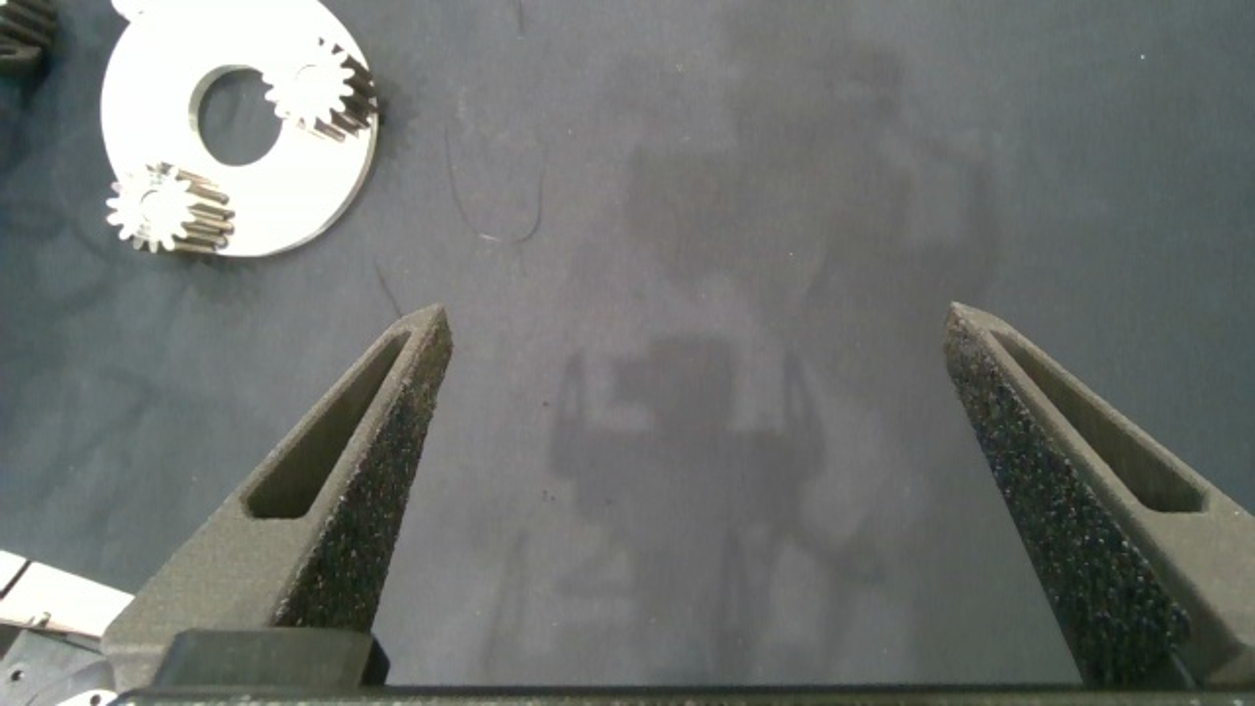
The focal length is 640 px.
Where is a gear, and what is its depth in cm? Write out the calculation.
Location: (171, 214)
Endpoints: (168, 250), (171, 166)
Size in pixels = sqrt((171 - 168)^2 + (250 - 166)^2) = 84 px
Actual size: about 3.9 cm
Distance = focal length * actual size / size in pixels = 640 * 3.9 / 84 = 29.7 cm
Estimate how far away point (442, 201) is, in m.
0.32
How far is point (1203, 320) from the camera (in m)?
0.30
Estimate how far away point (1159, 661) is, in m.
0.07
